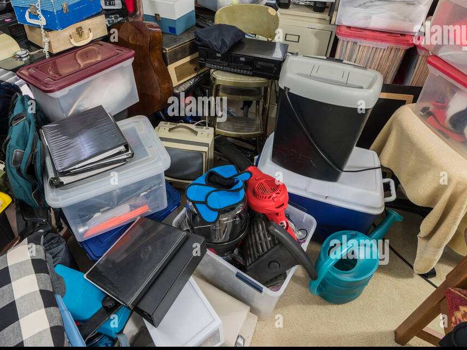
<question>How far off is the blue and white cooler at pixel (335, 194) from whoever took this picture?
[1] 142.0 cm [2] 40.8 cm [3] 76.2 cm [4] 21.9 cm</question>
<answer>[1]</answer>
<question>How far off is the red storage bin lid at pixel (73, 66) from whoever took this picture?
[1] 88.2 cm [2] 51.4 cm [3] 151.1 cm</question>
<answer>[3]</answer>
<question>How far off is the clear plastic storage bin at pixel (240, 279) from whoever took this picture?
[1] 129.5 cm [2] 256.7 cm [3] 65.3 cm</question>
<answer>[1]</answer>
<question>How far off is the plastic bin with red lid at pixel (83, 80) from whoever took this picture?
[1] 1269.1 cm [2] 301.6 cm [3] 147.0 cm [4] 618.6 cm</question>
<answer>[3]</answer>
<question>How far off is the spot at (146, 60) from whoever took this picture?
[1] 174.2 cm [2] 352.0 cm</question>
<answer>[1]</answer>
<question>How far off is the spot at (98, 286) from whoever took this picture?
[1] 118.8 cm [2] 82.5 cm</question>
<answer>[1]</answer>
